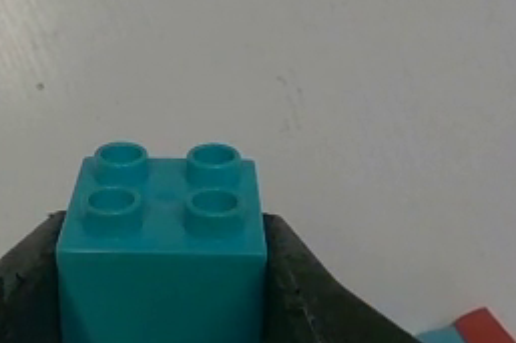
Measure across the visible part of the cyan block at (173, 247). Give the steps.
Actual span ≈ 3.2 cm
Opposite edges: (57, 245), (265, 250)
Span in pixels = sqrt((265 - 57)^2 + (250 - 245)^2) = 208 px
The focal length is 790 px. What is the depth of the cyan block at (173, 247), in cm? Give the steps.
Distance from the camera = focal length * actual span / span in pixels = 790 * 3.2 / 208 = 12.2 cm
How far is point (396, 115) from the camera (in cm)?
38.1
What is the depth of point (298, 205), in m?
0.363
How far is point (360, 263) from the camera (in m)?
0.369
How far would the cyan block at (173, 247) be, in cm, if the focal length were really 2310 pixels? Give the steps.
Distance from the camera = focal length * actual span / span in pixels = 2310 * 3.2 / 208 = 35.5 cm
